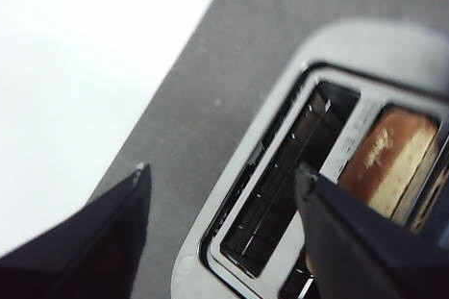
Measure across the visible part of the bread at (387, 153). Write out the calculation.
Actual size ≈ 3.7 cm
Opposite edges: (365, 139), (415, 172)
Size in pixels = √((415 - 365)² + (172 - 139)²) = 60 px
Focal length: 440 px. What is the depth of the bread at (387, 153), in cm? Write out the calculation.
Depth = focal length × actual size / size in pixels = 440 × 3.7 / 60 = 27.1 cm
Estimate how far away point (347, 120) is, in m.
0.320
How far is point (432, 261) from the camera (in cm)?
7.2
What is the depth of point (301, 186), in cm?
12.5
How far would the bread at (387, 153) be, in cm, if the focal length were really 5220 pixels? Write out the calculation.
Depth = focal length × actual size / size in pixels = 5220 × 3.7 / 60 = 321.9 cm
